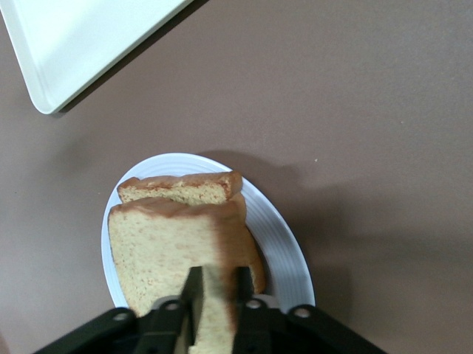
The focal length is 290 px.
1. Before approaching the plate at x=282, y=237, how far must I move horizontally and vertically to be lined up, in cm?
4.1 cm right; 1.7 cm up
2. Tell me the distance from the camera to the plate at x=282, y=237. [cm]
19.1 cm
